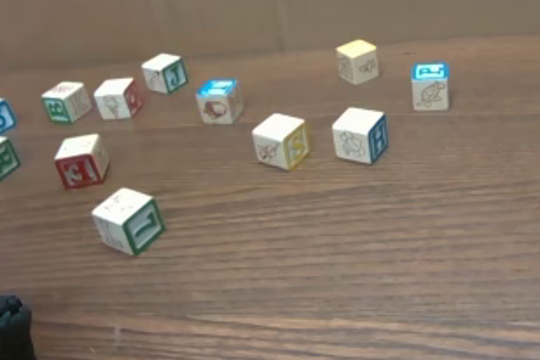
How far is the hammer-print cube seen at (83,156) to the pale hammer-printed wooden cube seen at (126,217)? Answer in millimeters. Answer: About 108 mm.
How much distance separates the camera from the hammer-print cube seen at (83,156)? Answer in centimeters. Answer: The hammer-print cube seen at (83,156) sits about 44.5 cm away.
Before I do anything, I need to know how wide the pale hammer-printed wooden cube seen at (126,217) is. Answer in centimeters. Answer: Just about 4.4 cm.
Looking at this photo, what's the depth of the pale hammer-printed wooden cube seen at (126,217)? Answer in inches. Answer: The pale hammer-printed wooden cube seen at (126,217) sits about 14.3 in away.
